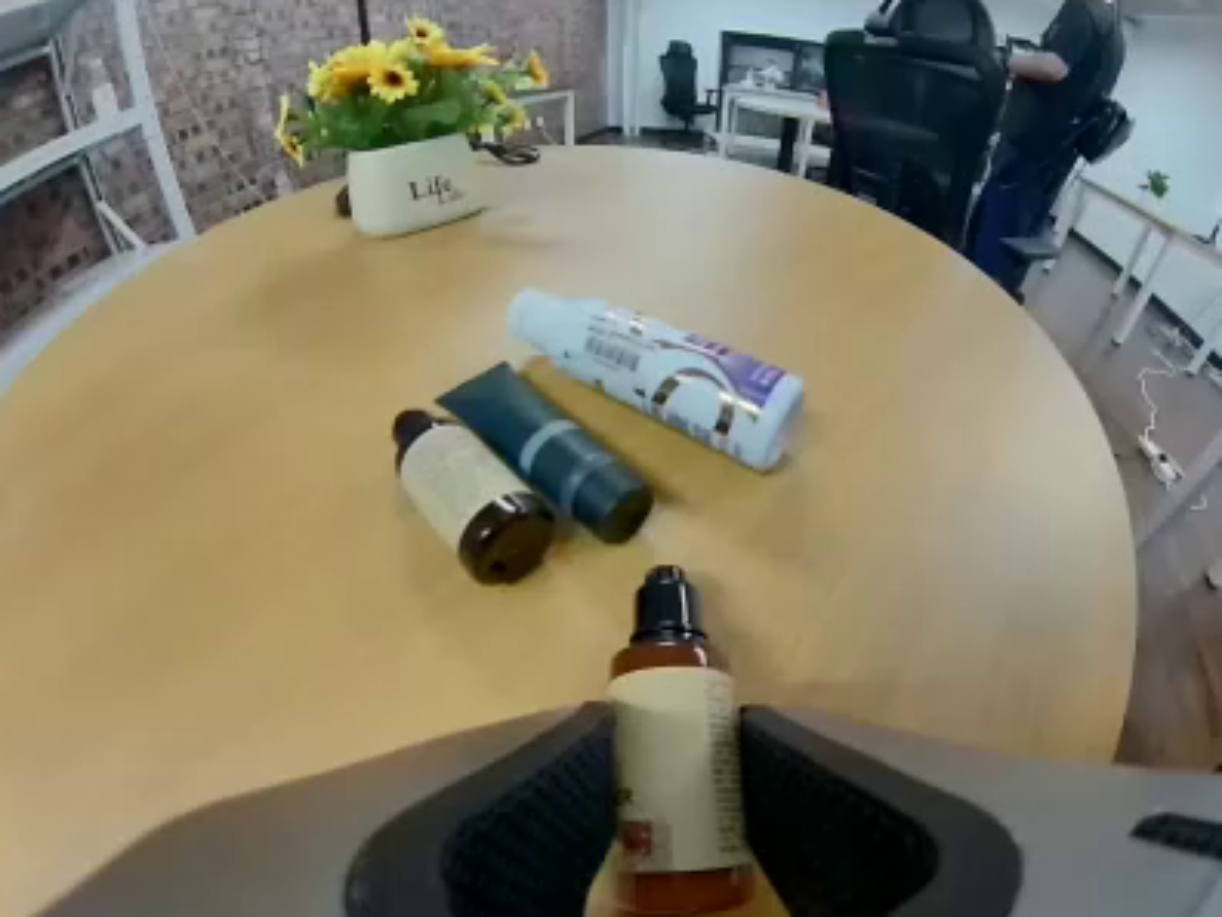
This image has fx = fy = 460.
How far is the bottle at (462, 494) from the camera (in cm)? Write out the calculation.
Actual size ≈ 2.9 cm
Endpoints: (432, 525), (497, 460)
Apparent size = √((497 − 432)² + (525 − 460)²) = 92 px
Distance = focal length × actual size ÷ apparent size = 460 × 2.9 ÷ 92 = 14.5 cm
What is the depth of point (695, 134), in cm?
479.1
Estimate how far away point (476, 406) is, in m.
0.181
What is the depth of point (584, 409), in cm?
20.6
